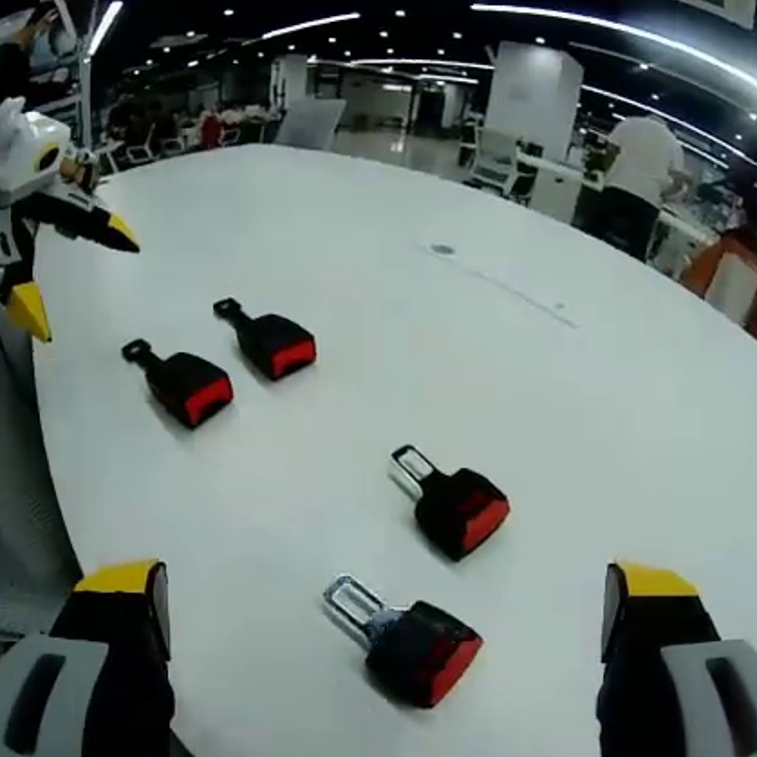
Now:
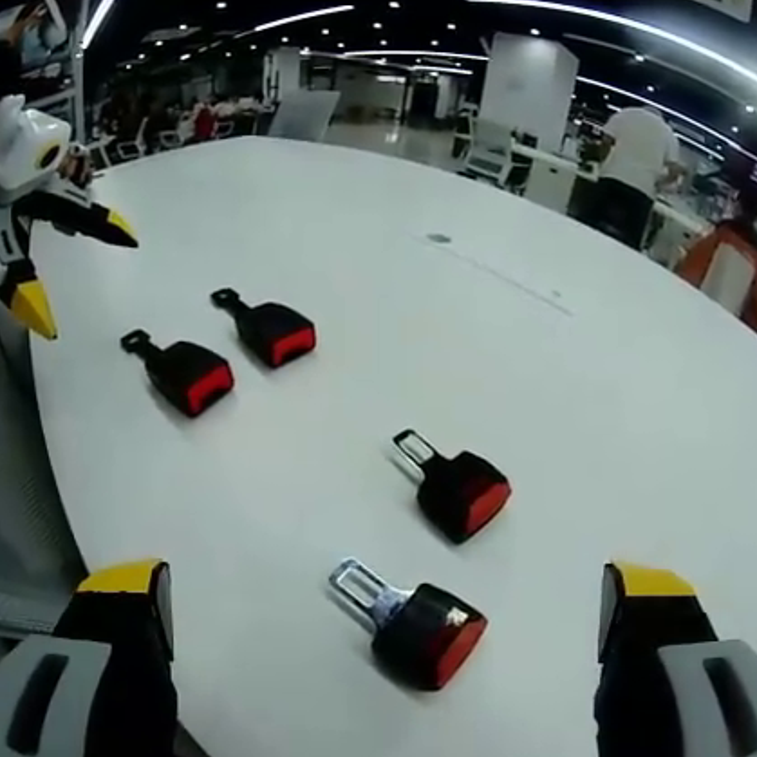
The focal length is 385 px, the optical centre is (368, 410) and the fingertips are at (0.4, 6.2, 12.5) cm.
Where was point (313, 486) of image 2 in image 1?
[311, 501]
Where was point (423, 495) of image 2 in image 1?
[421, 512]
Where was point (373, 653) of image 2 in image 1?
[367, 669]
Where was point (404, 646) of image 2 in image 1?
[398, 663]
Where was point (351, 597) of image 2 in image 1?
[346, 613]
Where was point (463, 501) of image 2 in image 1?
[461, 517]
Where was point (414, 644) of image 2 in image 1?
[408, 661]
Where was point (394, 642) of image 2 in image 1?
[388, 659]
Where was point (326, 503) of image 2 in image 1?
[323, 518]
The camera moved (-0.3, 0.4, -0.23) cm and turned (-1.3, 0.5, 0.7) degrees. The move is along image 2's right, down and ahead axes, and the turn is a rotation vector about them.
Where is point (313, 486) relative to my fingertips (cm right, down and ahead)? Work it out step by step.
Match in image 1: (311, 501)
Lens distortion: small
Corrected for the turn = (311, 501) rotated by (1.3, -0.5, -0.7) degrees = (309, 493)
Parallax in y = 493 - 486 = 7 px, too small to triangulate
Depth by eye ~ 25.9 cm
Right of the camera = (x - centre x) * depth / focal length = (313 - 368) * 25.9 / 385 = -3.7 cm
Down from the camera = (y - centre y) * depth / focal length = (486 - 410) * 25.9 / 385 = 5.1 cm
From the fingertips = (right, down, depth) - fingertips = (-3.7, 5.1, 25.9) - (0.4, 6.2, 12.5) = (-4.1, -1.1, 13.4) cm
Between the fingers? no
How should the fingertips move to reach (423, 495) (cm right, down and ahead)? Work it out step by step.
Match in image 1: (421, 512)
Lens distortion: small
Corrected for the turn = (421, 512) rotated by (1.3, -0.5, -0.7) degrees = (418, 502)
Parallax in y = 502 - 495 = 7 px, too small to triangulate
Depth by eye ~ 24.5 cm
Right of the camera ~ 3.6 cm
Down from the camera ~ 5.6 cm
From the fingertips = (right, down, depth) - fingertips = (3.6, 5.6, 24.5) - (0.4, 6.2, 12.5) = (3.2, -0.6, 12.0) cm
Between the fingers? no
